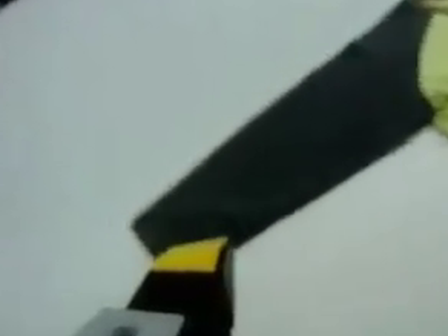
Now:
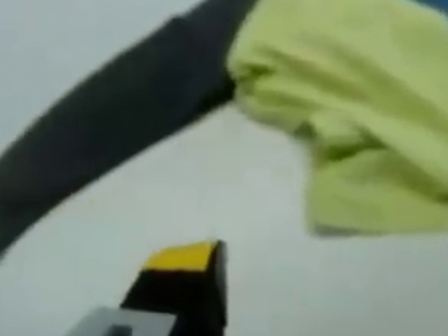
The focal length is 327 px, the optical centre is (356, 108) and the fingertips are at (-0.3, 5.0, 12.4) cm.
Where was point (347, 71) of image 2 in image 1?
out of view
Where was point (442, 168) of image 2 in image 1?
out of view
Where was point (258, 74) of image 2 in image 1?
out of view
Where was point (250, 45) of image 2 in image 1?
[440, 74]
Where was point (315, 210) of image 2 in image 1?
out of view
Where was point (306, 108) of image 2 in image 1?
out of view
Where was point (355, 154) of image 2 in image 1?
out of view
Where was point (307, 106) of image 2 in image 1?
out of view
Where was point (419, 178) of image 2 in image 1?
out of view
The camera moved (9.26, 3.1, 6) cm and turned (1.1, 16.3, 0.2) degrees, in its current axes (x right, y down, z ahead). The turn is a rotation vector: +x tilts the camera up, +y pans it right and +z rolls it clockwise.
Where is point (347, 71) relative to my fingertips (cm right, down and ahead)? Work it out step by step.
Match in image 1: out of view, so can't triangulate
Estimated depth: about 31.1 cm
Right of the camera = (x - centre x) * depth / focal length = (347 - 356) * 31.1 / 327 = -0.9 cm
Down from the camera = (y - centre y) * depth / focal length = (71 - 108) * 31.1 / 327 = -3.5 cm
From the fingertips = (right, down, depth) - fingertips = (-0.9, -3.5, 31.1) - (-0.3, 5.0, 12.4) = (-0.6, -8.5, 18.7) cm
Between the fingers? no
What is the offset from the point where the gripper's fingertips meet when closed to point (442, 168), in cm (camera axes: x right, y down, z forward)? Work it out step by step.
Match in image 1: out of view, so can't triangulate
Estimated depth: about 26.3 cm
Right of the camera: about 7.2 cm
Down from the camera: about 5.0 cm
From the fingertips = (right, down, depth) - fingertips = (7.2, 5.0, 26.3) - (-0.3, 5.0, 12.4) = (7.5, 0.0, 13.9) cm
Between the fingers? no
